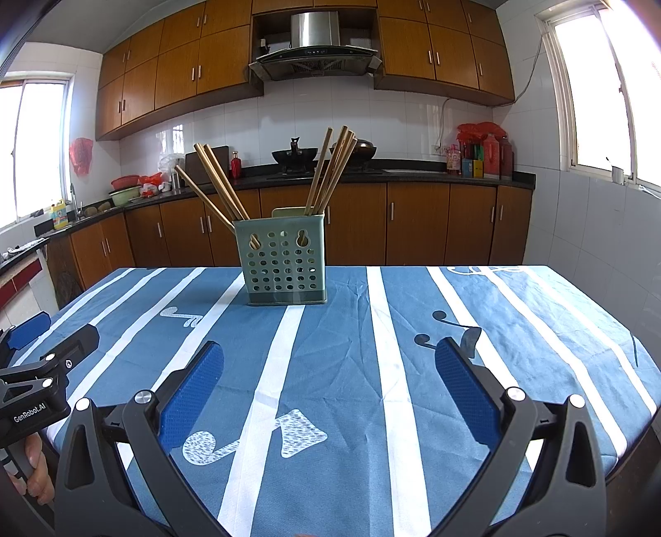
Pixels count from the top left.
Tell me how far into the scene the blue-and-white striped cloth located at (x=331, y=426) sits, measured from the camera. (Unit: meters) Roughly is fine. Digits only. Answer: 0.19
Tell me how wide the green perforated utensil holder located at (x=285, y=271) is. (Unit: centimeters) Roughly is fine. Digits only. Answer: 12
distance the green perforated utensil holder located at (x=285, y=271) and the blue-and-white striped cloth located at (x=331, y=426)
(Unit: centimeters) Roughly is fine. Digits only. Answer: 23
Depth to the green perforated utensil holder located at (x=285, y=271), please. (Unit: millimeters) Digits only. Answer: 371
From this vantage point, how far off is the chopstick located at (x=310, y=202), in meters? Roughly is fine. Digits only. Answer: 0.32
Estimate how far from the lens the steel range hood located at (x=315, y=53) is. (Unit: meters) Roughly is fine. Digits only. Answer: 1.15
